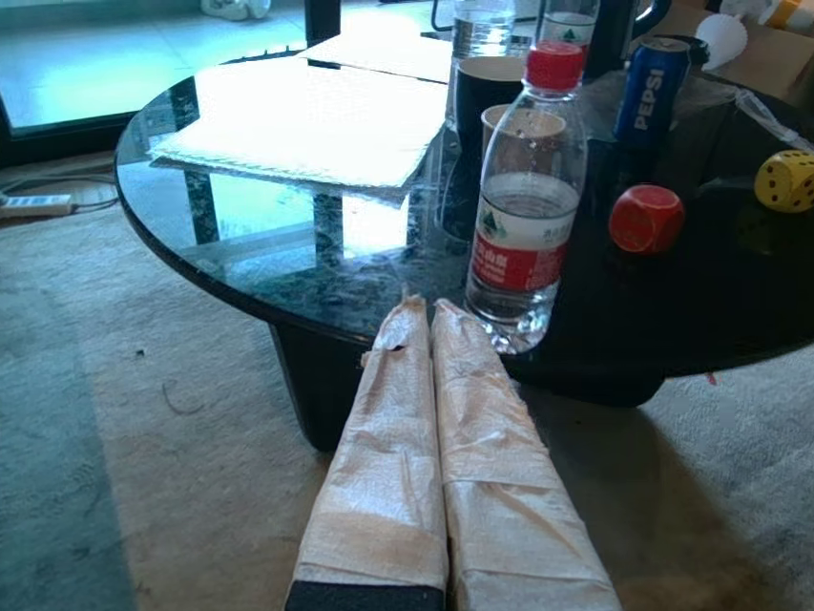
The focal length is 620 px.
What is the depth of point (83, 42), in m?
2.49
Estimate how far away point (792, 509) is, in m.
0.88
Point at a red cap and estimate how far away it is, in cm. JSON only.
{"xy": [556, 58], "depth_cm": 34.1}
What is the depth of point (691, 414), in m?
1.01
